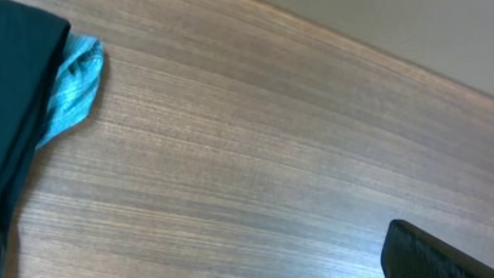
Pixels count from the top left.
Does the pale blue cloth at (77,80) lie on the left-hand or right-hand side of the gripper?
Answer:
left
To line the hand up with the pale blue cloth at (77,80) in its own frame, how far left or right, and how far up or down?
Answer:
0.095 metres left, then 0.052 metres down
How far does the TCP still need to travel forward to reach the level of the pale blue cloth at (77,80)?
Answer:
0.219 metres
